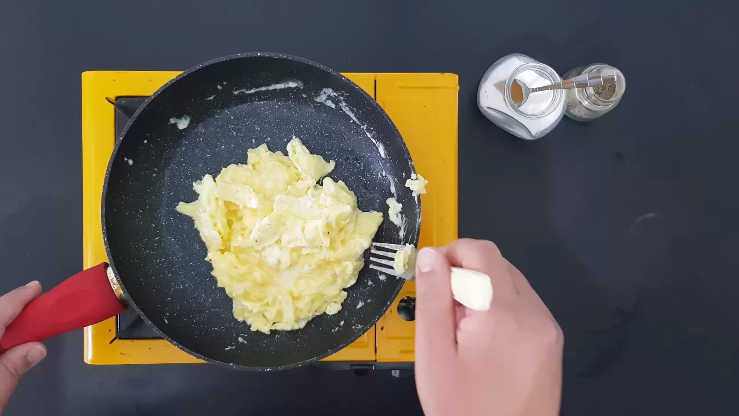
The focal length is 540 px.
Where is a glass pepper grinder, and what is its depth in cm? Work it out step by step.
Pixel: (593, 94)
Edge pixels: (565, 113), (623, 74)
Size in the image = √((623 - 565)² + (113 - 74)²) = 70 px
True size ≈ 7.1 cm
Depth = focal length × true size / size in the image = 540 × 7.1 / 70 = 54.8 cm
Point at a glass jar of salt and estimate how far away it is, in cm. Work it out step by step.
Pixel: (513, 100)
Edge pixels: (487, 69), (555, 126)
Size in the image = √((555 - 487)² + (126 - 69)²) = 89 px
True size ≈ 8.9 cm
Depth = focal length × true size / size in the image = 540 × 8.9 / 89 = 54.0 cm
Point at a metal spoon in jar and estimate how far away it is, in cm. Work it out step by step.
Pixel: (565, 84)
Edge pixels: (511, 94), (615, 75)
Size in the image = √((615 - 511)² + (94 - 75)²) = 106 px
True size ≈ 10.0 cm
Depth = focal length × true size / size in the image = 540 × 10.0 / 106 = 50.9 cm
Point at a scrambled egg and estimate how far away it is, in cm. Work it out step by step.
Pixel: (282, 236)
Edge pixels: (239, 165), (328, 313)
Size in the image = √((328 - 239)² + (313 - 165)²) = 173 px
True size ≈ 15.8 cm
Depth = focal length × true size / size in the image = 540 × 15.8 / 173 = 49.3 cm
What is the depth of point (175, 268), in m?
0.503
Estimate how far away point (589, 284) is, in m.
0.592
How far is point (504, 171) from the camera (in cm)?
58.7
